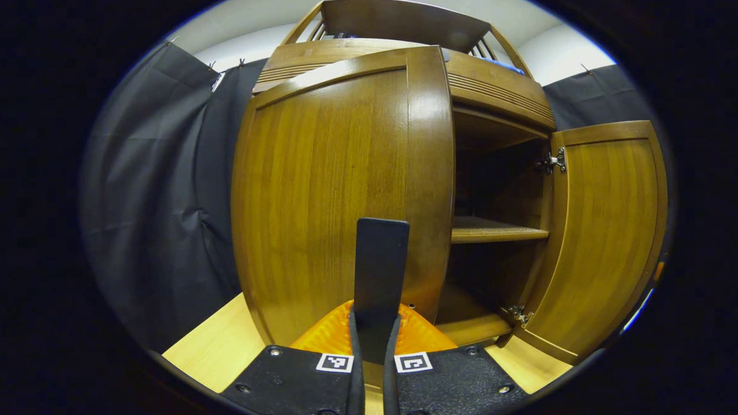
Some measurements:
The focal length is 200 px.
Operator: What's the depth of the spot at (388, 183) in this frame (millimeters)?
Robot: 162 millimeters.
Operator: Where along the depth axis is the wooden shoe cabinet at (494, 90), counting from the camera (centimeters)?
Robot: 22.9 centimeters.
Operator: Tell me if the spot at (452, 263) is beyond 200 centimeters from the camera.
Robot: No.
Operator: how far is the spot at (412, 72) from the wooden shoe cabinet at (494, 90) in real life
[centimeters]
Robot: 21.0 centimeters.
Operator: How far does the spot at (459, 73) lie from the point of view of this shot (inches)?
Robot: 9.0 inches.
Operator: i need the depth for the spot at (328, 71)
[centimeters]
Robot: 17.5 centimeters.
